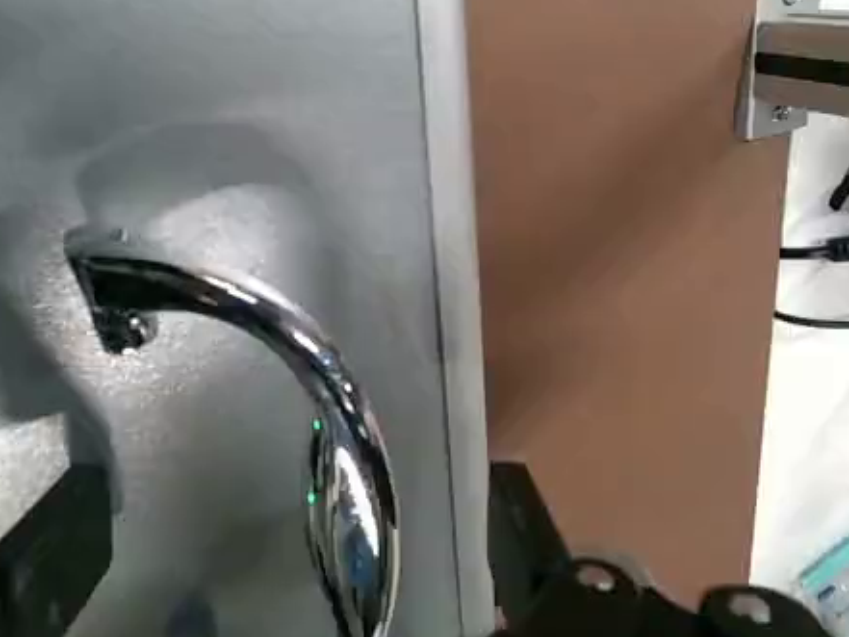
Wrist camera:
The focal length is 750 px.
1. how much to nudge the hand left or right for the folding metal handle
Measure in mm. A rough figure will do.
It's 10 mm right.
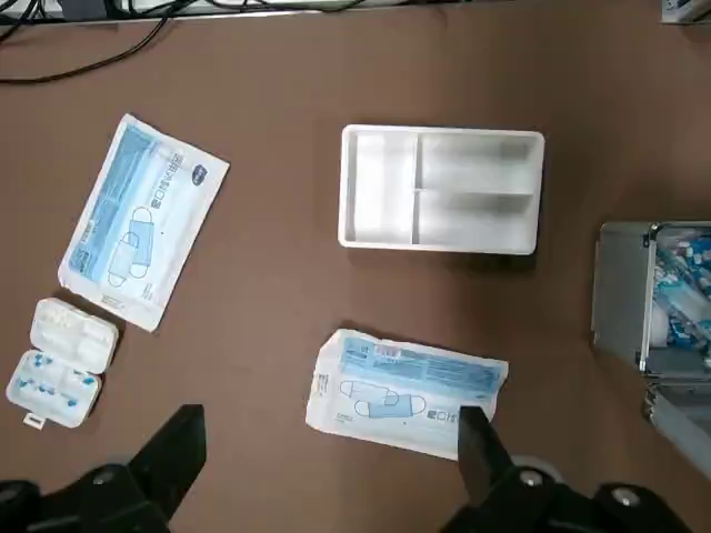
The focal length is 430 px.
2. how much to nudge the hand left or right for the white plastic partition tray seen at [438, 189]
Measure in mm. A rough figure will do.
It's 102 mm right.
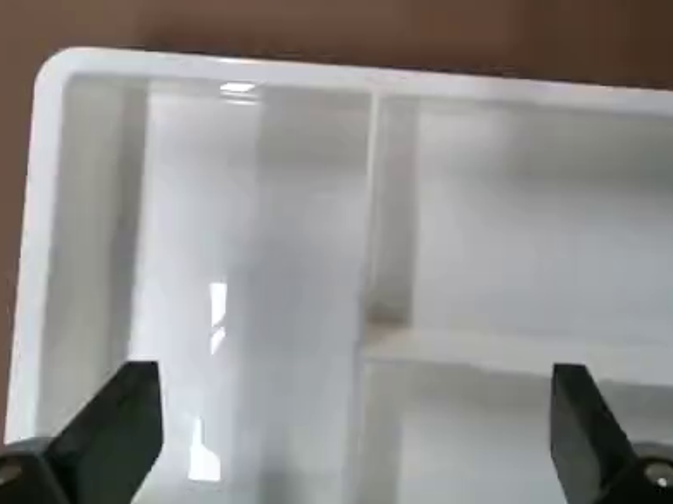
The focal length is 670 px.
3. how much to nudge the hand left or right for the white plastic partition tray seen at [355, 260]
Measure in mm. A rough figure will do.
It's 4 mm left.
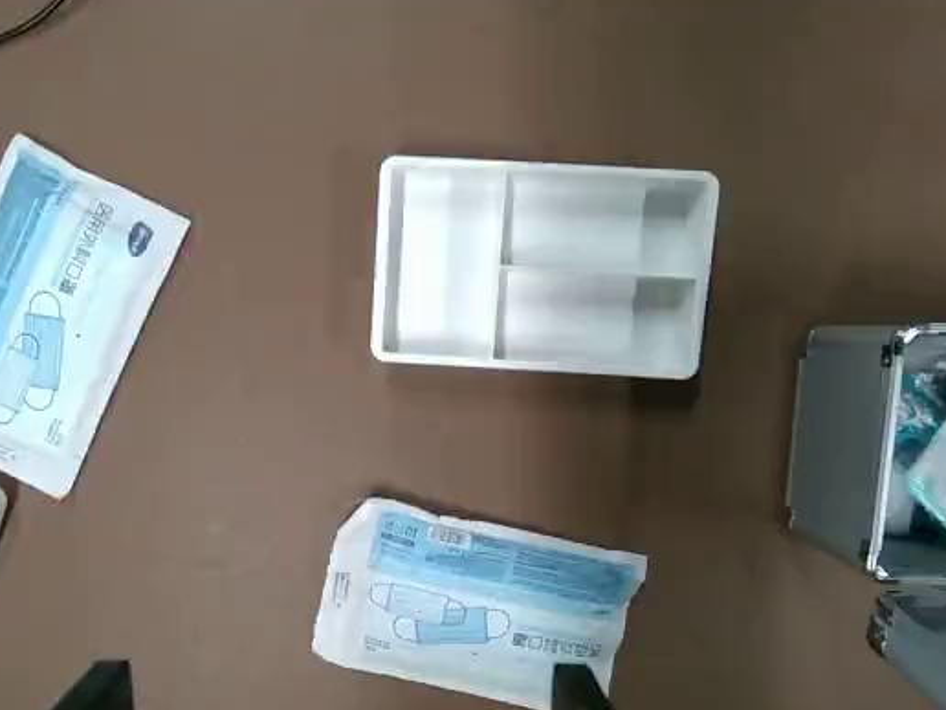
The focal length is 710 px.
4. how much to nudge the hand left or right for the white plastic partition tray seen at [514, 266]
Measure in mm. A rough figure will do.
It's 98 mm right.
